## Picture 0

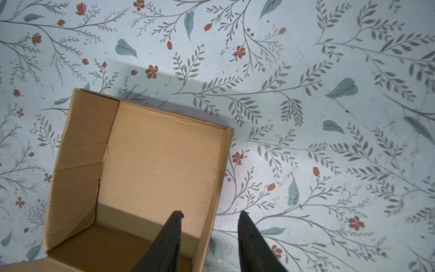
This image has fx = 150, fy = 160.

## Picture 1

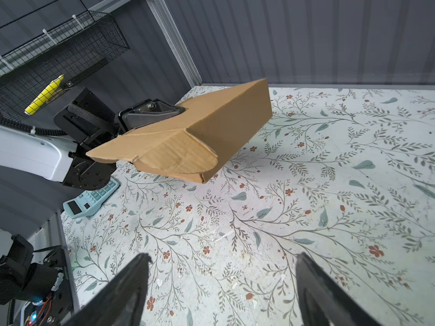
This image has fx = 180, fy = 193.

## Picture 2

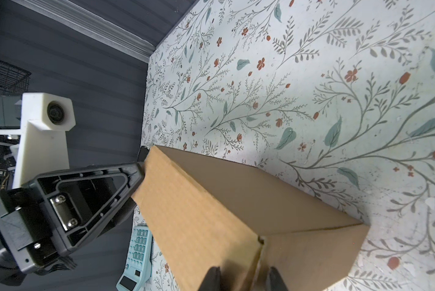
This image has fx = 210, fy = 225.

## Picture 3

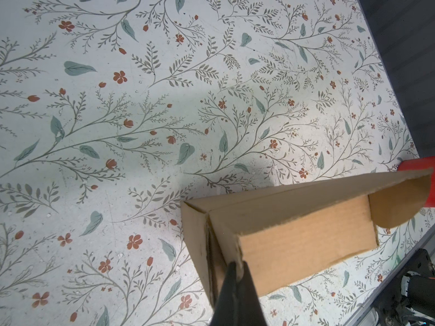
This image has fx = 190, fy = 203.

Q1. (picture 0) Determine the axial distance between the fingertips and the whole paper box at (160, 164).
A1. Around 3.5 in to go.

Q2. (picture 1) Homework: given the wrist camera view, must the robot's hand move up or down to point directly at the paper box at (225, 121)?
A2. That's a move up.

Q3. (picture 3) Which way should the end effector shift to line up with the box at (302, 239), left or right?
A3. Right, as far as I can tell.

